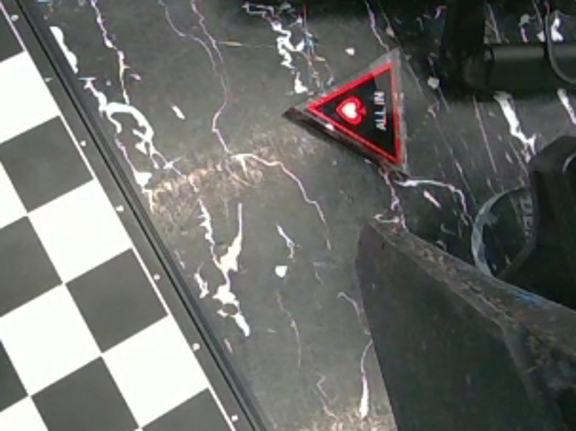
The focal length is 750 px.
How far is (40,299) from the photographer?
32.2 cm

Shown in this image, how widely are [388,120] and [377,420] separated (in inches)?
5.91

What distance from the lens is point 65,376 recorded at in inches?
12.62

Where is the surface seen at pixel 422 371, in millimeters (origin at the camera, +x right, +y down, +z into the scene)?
(20, 24, 125)

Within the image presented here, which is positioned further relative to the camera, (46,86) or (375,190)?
(375,190)

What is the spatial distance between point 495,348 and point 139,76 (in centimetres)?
30.3

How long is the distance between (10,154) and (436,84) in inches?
9.12

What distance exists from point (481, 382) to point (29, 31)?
0.298m

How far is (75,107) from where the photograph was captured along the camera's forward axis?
340 millimetres

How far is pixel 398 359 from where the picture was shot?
13.6 cm

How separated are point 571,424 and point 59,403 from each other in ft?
0.891

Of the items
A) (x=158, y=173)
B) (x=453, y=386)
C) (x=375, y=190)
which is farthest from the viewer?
(x=375, y=190)

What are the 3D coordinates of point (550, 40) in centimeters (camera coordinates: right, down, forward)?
(13.6, -9.3, 41.4)

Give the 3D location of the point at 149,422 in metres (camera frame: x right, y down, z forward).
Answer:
(-0.061, 0.090, 0.329)

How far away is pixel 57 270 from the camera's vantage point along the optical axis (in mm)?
326

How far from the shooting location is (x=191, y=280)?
365 millimetres

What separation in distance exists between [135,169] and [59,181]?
0.146 ft

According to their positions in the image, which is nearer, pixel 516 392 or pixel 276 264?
pixel 516 392

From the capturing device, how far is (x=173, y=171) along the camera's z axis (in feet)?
1.216

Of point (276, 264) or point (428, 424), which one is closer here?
point (428, 424)

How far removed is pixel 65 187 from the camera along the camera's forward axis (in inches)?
13.11

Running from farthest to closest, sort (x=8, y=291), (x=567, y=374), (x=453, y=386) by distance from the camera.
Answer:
(x=8, y=291), (x=453, y=386), (x=567, y=374)

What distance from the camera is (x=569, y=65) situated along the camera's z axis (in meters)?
0.421
